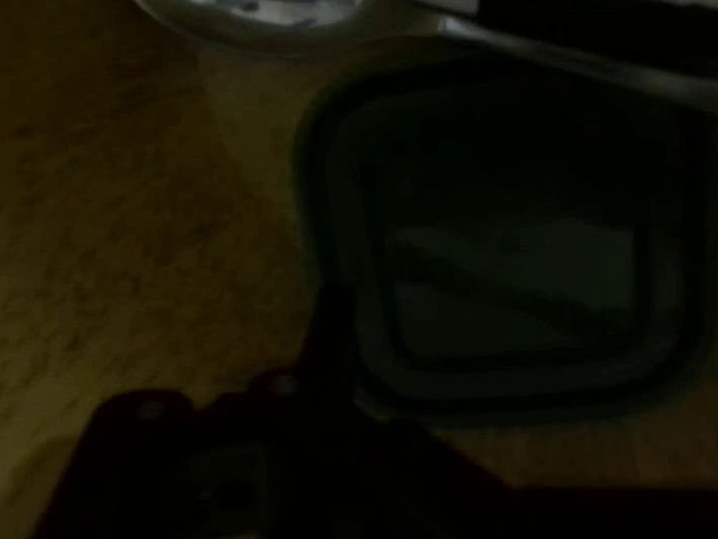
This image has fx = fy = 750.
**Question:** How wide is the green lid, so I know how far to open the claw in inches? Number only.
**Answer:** 3.6

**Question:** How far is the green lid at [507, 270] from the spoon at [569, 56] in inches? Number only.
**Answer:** 2.0

